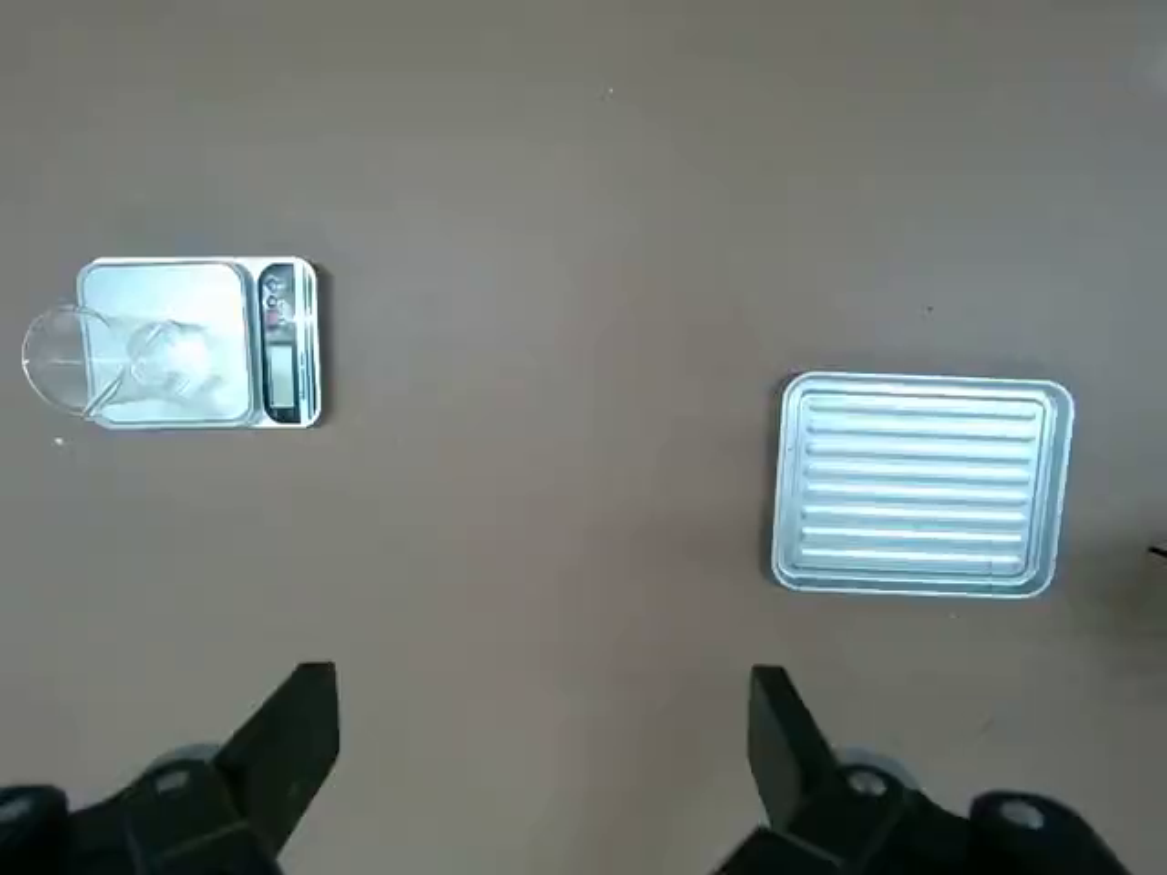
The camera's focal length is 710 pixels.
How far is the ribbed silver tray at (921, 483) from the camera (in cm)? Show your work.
Physical size ≈ 25.9 cm
Opposite edges: (776, 480), (1064, 491)
Size in the image = sqrt((1064 - 776)^2 + (491 - 480)^2) = 288 px
Depth = focal length * physical size / size in the image = 710 * 25.9 / 288 = 63.9 cm
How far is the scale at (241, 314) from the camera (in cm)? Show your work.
Physical size ≈ 14.6 cm
Opposite edges: (198, 259), (200, 426)
Size in the image = sqrt((200 - 198)^2 + (426 - 259)^2) = 167 px
Depth = focal length * physical size / size in the image = 710 * 14.6 / 167 = 62.1 cm
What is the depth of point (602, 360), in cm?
63.1
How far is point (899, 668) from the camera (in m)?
0.662
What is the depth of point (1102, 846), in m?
0.083
